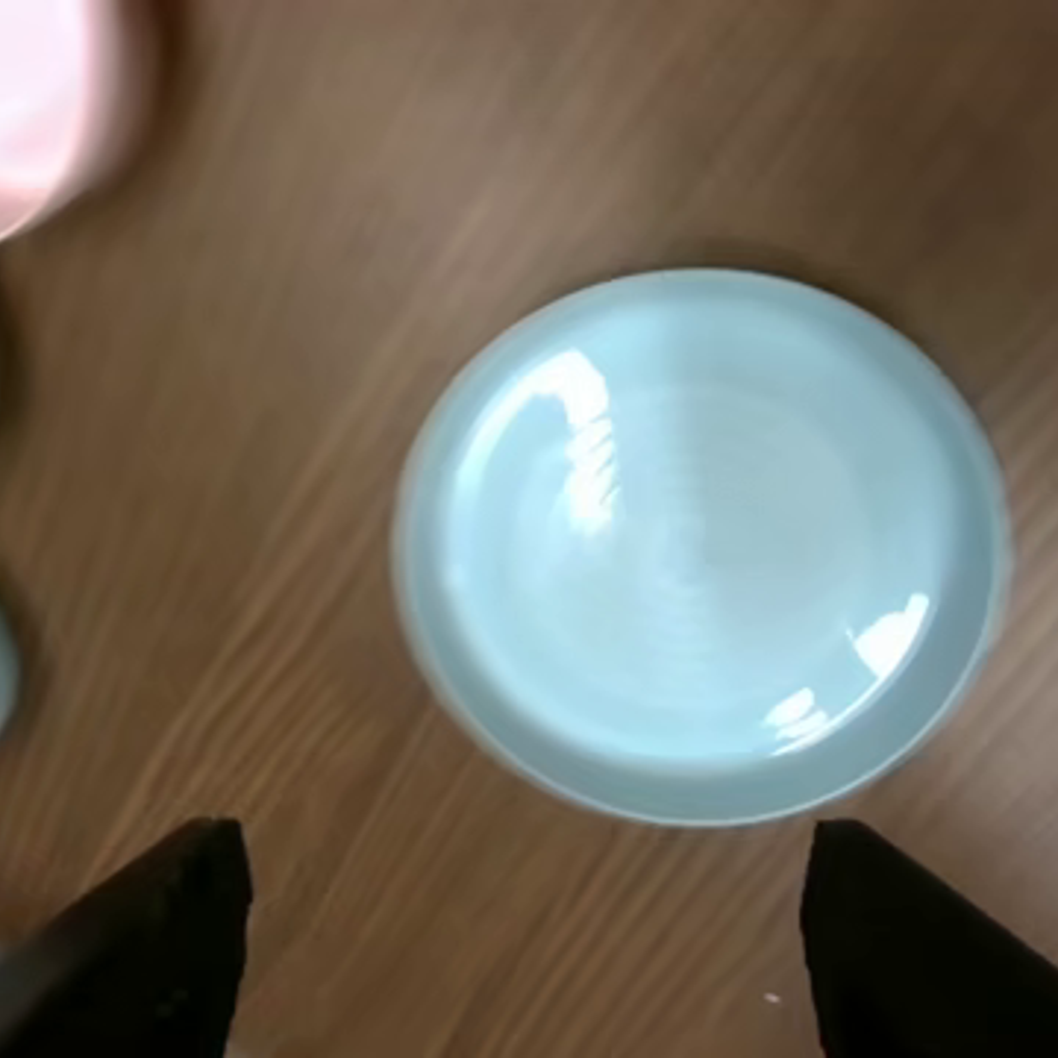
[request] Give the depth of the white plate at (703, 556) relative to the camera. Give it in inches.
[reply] Its depth is about 12 inches.
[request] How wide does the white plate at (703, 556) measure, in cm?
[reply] 20 centimetres
